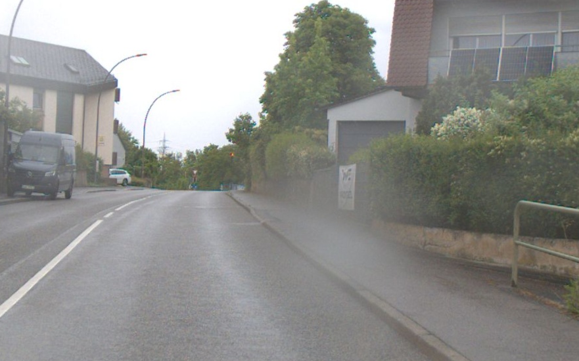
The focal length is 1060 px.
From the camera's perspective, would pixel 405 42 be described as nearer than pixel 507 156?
No

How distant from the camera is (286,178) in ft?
137

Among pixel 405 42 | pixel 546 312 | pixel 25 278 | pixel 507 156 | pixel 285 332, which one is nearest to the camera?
pixel 285 332

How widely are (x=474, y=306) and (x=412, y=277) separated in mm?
2697

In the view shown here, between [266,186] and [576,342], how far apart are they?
46.2 m

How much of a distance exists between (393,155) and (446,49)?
1961 cm

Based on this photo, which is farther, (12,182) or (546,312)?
(12,182)

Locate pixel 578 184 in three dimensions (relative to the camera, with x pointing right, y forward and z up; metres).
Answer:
(3.74, 14.07, -0.04)

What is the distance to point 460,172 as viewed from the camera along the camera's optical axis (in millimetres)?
16241

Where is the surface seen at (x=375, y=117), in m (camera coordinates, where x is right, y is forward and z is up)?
(3.14, 39.05, 2.18)

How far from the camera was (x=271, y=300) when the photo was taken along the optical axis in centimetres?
1202

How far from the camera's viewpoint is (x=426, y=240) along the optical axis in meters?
17.7

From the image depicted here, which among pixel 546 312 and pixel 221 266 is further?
pixel 221 266

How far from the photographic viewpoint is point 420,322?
9714 millimetres

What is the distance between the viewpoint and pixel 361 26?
6808 centimetres

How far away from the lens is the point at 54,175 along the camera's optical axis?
41.6 metres

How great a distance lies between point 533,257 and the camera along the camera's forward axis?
15030 mm

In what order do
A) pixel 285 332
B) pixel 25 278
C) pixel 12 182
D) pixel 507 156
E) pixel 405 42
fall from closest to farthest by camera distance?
pixel 285 332
pixel 25 278
pixel 507 156
pixel 405 42
pixel 12 182

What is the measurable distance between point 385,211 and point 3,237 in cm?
736

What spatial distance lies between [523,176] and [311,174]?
59.5 ft

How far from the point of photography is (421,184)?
1756cm

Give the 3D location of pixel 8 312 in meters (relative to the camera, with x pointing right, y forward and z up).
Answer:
(-2.81, 10.52, -1.27)

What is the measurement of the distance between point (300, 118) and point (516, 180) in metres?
33.2
